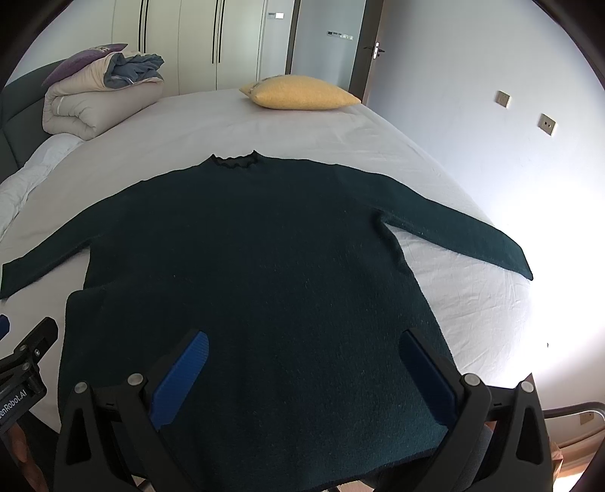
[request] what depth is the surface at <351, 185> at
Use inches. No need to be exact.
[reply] 17
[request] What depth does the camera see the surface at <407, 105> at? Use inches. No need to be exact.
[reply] 68
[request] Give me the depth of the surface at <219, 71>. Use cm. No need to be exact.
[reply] 166
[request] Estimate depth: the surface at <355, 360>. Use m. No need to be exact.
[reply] 0.23
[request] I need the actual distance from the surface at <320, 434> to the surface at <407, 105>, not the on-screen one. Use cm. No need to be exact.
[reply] 251
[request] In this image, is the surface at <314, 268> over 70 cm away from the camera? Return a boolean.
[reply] False
